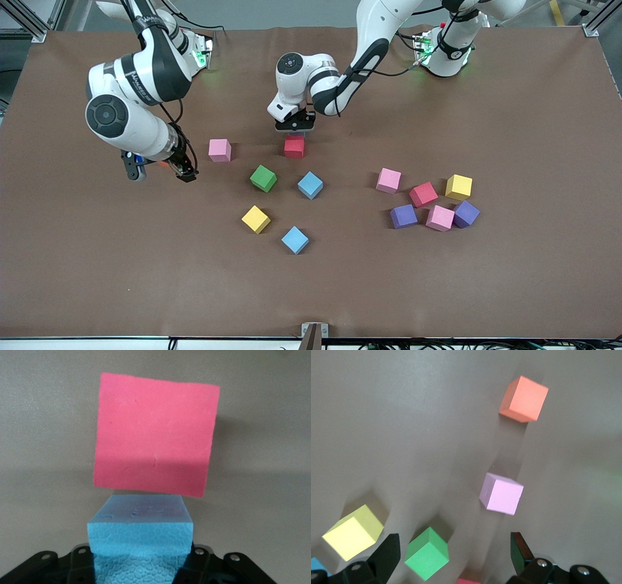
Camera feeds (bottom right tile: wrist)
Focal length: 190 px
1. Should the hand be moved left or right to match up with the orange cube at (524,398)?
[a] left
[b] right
[b] right
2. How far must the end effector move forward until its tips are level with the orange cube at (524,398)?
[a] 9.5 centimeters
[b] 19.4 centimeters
[b] 19.4 centimeters
